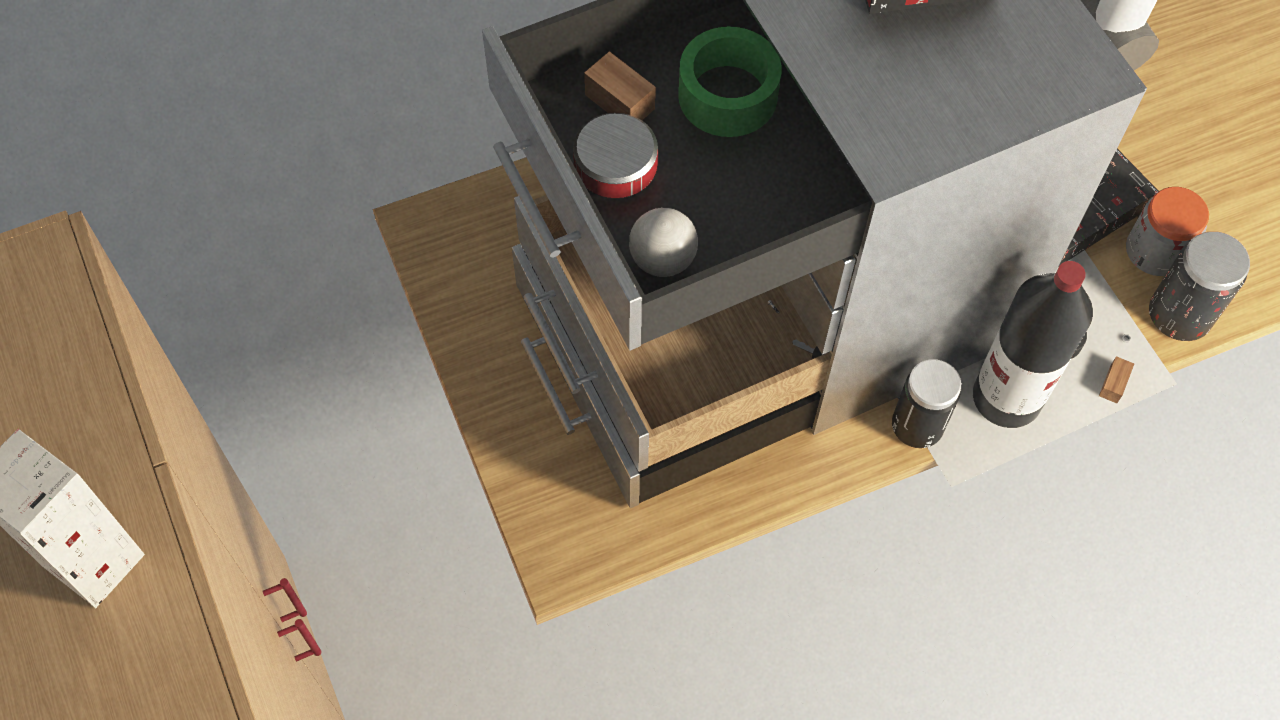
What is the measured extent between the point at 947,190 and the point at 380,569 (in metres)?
1.514

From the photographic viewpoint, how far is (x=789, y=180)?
5.183 ft

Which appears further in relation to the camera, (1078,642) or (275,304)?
(275,304)

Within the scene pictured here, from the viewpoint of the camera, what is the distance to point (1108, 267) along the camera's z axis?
80.14 inches

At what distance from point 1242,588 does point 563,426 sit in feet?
4.736

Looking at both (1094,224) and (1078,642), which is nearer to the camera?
(1094,224)

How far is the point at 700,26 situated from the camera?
1.665 m

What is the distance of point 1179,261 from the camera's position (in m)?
1.894

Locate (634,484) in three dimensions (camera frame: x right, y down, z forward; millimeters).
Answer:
(-6, 144, 1809)

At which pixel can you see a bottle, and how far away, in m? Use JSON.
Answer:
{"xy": [1033, 346], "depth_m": 1.745}

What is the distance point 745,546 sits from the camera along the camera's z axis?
272.7 cm

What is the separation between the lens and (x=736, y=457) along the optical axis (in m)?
1.896

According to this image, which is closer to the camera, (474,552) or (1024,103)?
(1024,103)

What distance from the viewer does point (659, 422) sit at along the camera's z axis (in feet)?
5.927

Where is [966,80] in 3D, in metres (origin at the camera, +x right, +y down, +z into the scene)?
(0.316, -0.271, 1.511)

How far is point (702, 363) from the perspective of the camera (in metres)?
1.841

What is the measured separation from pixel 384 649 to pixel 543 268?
1.054m

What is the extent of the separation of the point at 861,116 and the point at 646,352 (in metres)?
0.467
